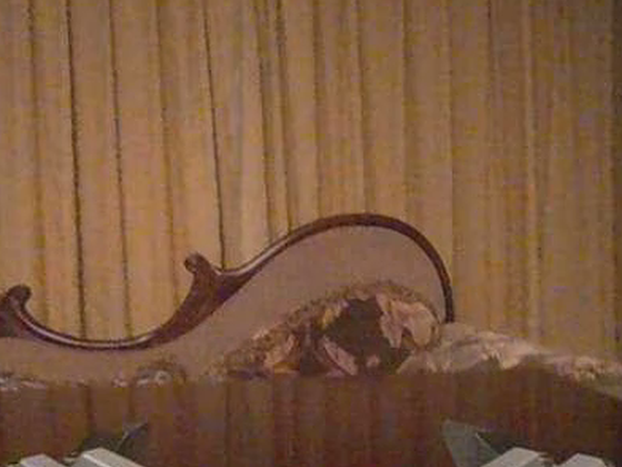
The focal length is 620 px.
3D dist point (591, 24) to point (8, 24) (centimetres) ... 233
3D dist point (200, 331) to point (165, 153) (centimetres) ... 85
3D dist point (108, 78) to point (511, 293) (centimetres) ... 184
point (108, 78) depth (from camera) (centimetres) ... 243
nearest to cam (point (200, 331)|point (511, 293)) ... point (200, 331)
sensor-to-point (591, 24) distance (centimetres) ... 269
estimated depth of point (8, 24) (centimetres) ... 239
